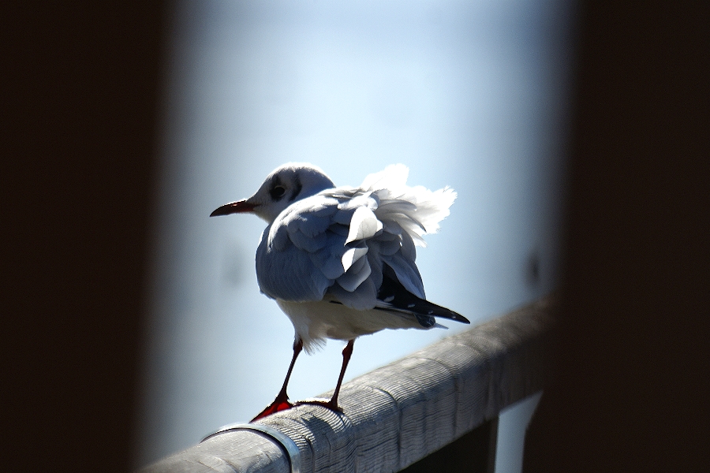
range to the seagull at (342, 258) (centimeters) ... 71.7
